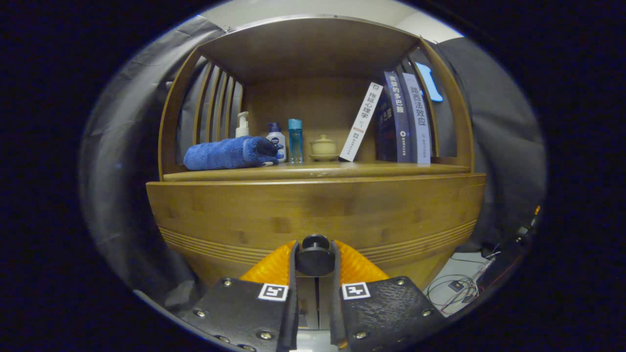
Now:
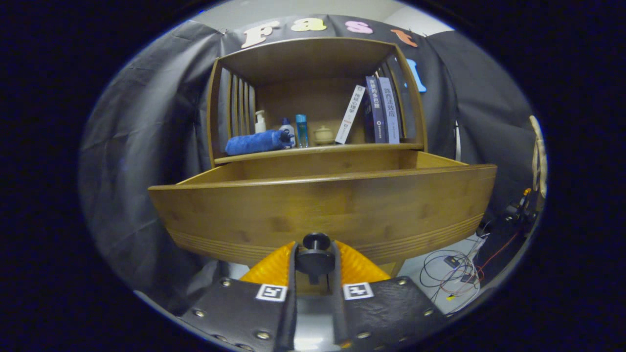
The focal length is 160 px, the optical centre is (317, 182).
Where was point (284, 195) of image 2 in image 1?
moved
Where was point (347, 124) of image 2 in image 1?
[358, 134]
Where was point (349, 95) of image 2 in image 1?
[361, 96]
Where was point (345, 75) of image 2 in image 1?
[355, 73]
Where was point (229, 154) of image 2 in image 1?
[187, 168]
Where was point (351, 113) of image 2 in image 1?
[364, 119]
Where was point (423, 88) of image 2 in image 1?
[440, 97]
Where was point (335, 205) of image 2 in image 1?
moved
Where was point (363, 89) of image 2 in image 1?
[380, 87]
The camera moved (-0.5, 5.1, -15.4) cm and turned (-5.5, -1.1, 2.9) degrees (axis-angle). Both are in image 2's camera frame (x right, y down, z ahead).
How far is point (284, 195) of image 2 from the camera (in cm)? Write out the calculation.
Same point in image 1: it moved, so can't triangulate
Depth ≈ 15.6 cm
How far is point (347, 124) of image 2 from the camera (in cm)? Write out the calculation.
Same point in image 1: (358, 134)
Lens distortion: too large to triangulate
Depth ≈ 48.2 cm
